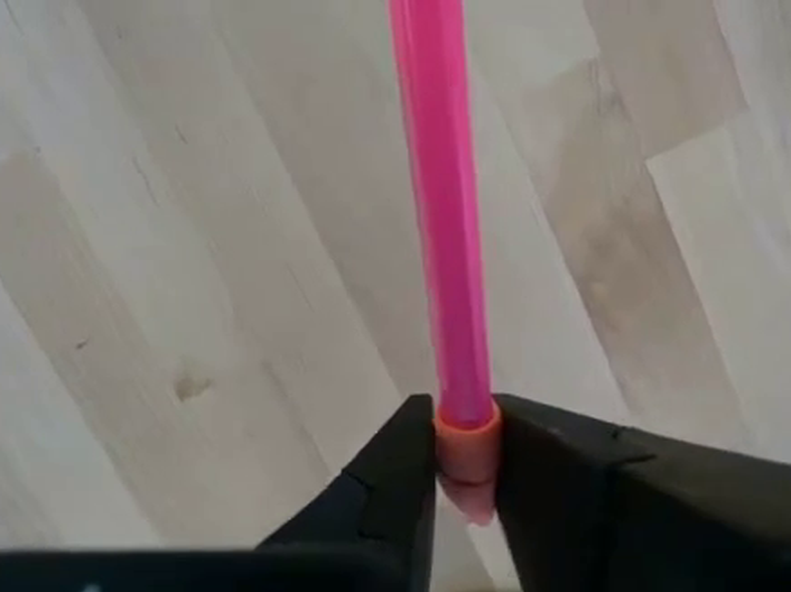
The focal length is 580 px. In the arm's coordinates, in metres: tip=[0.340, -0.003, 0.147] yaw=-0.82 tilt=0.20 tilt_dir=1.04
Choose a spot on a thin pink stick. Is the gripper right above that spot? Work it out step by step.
Thin pink stick: at (452, 264)
Spot straight below the gripper: (465, 421)
Offset right in the picture ≈ -0.003 m
Offset up in the picture ≈ 0.032 m
Picture right, in the arm's axes = (cos(yaw), sin(yaw)) = (cos(-0.82), sin(-0.82)) = (0.682, -0.731)
Picture up, in the arm's axes = (-sin(yaw), cos(yaw)) = (0.731, 0.682)
Move = offset right · picture right + offset up · picture up = -0.003 · (0.682, -0.731) + 0.032 · (0.731, 0.682) = (0.021, 0.024) m
New position = tip + move = (0.340, -0.003) + (0.021, 0.024) = (0.361, 0.021) m
Length of the move = √(0.021² + 0.024²) = 0.032 m
Lined up (within 0.02 m)? 0.032 ≥ 0.02, so no
